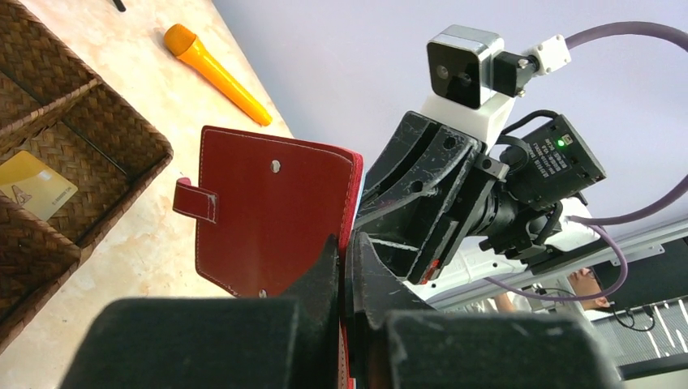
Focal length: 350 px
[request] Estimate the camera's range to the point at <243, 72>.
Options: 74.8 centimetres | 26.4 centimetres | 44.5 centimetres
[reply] 74.8 centimetres
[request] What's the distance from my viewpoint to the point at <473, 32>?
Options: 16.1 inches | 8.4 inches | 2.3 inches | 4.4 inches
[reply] 8.4 inches
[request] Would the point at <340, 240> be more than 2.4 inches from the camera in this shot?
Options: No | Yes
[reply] Yes
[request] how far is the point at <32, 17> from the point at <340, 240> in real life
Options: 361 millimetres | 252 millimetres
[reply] 361 millimetres
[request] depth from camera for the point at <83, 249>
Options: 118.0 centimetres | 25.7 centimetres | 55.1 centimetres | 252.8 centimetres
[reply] 25.7 centimetres
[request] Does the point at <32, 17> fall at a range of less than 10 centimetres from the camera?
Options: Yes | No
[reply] No
